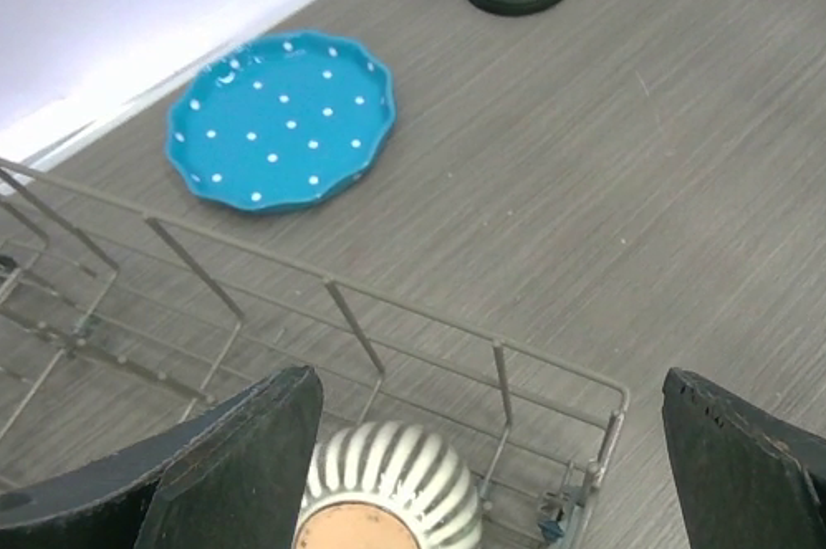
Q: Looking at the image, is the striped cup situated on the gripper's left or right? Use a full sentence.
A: With the gripper as reference, the striped cup sits to the left.
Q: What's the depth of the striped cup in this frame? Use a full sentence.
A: The distance between the camera and the striped cup comes out to 11.0 in.
